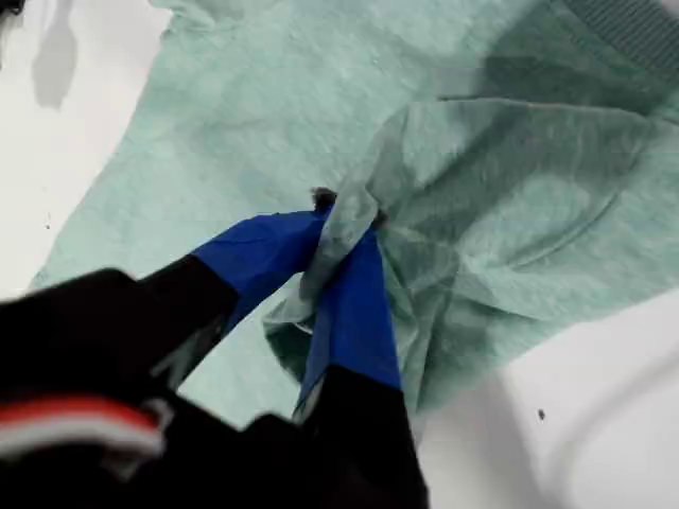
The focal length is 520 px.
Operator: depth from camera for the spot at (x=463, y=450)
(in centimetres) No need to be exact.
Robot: 20 centimetres
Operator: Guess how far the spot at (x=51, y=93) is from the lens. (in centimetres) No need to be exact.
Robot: 30 centimetres
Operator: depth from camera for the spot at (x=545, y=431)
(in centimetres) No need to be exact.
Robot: 18 centimetres
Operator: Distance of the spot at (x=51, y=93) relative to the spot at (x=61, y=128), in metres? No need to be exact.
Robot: 0.02 metres
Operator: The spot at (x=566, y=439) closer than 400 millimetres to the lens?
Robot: yep
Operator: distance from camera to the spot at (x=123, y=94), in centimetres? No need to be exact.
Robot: 27 centimetres
